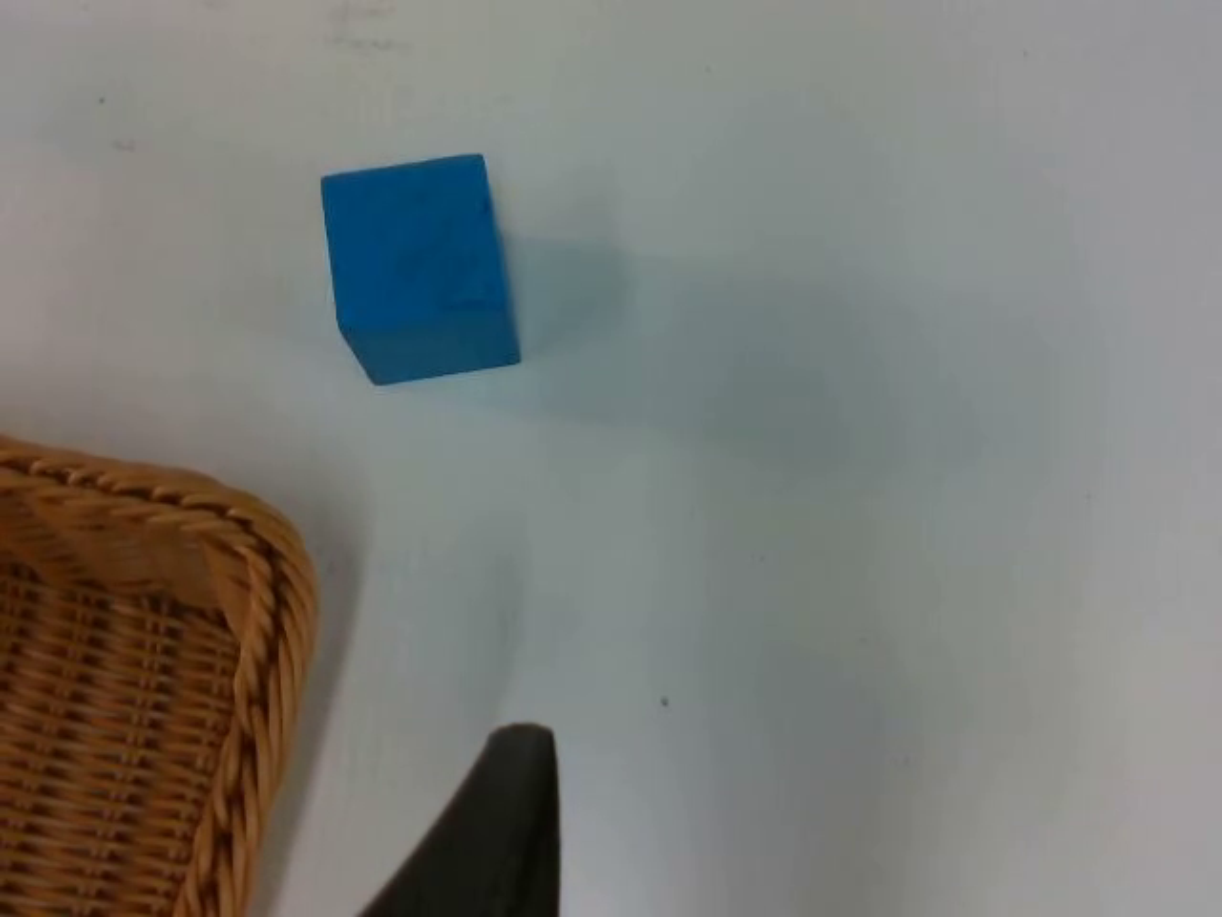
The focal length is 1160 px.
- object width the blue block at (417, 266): 4.9 centimeters
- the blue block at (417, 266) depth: 34.1 centimeters
